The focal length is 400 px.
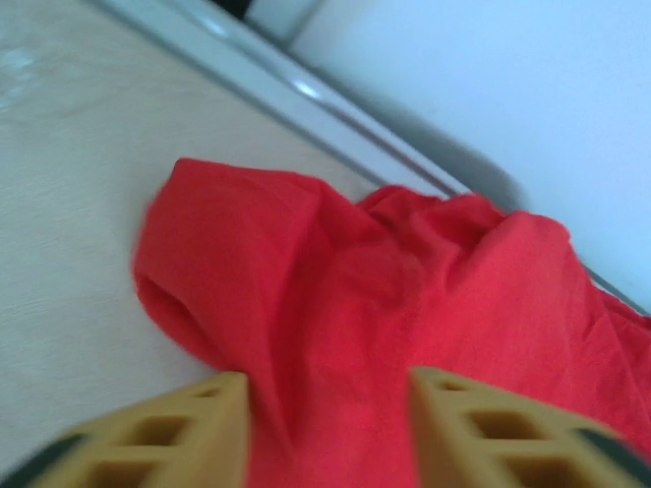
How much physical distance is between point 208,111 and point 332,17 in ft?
0.43

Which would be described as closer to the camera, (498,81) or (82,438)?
(82,438)

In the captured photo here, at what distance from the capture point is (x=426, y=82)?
0.30 m

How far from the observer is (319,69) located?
0.32m

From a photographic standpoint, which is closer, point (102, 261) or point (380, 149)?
point (102, 261)

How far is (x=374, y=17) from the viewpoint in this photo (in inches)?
10.68

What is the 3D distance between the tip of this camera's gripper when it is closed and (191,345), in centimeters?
10.2

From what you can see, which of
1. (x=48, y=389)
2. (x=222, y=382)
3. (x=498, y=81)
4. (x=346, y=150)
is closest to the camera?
(x=222, y=382)

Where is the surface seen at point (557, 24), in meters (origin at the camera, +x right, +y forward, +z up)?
(0.142, 0.235, 0.130)

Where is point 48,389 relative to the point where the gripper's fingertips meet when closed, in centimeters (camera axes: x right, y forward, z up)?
(-11.0, 6.2, -2.5)

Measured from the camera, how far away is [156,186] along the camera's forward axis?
19.0 cm

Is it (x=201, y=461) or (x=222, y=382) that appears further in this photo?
(x=222, y=382)

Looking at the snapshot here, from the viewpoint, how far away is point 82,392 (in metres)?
0.16

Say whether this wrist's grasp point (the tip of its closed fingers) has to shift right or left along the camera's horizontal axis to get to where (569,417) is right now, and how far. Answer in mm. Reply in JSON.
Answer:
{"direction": "right", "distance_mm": 41}

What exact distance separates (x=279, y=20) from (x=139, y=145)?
16.5 cm

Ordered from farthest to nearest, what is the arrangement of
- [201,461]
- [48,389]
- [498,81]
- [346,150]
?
[498,81] > [346,150] > [48,389] > [201,461]

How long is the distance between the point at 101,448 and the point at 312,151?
20.1 cm

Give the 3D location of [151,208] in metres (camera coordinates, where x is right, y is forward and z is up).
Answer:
(-0.079, 0.183, 0.015)

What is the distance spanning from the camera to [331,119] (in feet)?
0.83

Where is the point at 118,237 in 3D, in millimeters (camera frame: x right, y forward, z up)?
(-92, 178, 2)

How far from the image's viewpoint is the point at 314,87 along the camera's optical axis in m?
0.26

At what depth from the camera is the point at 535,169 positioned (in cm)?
35.0

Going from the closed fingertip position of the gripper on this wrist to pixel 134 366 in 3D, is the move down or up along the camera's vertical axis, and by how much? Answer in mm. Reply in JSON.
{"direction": "down", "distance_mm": 21}

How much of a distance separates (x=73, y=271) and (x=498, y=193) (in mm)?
369

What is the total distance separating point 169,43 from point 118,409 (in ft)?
0.59

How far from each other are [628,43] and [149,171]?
0.28 metres

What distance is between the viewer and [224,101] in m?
0.22
